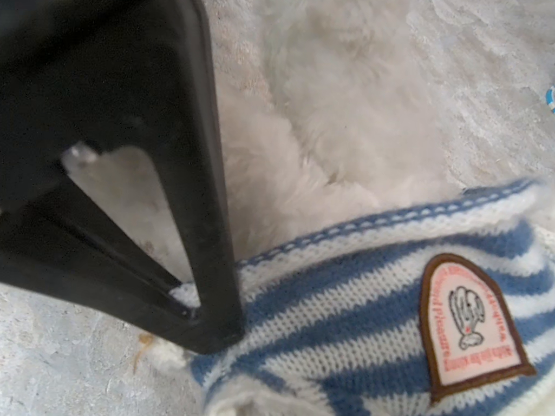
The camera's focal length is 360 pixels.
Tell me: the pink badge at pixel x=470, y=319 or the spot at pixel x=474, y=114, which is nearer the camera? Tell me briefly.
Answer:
Going with the pink badge at pixel x=470, y=319.
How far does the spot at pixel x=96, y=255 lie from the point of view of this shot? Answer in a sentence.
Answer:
The camera is 88 mm from the spot at pixel x=96, y=255.
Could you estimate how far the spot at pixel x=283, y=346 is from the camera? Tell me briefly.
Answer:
About 94 mm.
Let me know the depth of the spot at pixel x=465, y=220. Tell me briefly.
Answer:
Roughly 105 mm from the viewpoint.
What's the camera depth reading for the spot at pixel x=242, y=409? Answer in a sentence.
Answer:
It's 87 mm away.
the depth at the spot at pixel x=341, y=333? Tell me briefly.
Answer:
Around 93 mm.
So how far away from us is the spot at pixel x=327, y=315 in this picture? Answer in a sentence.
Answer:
The depth is 95 mm.
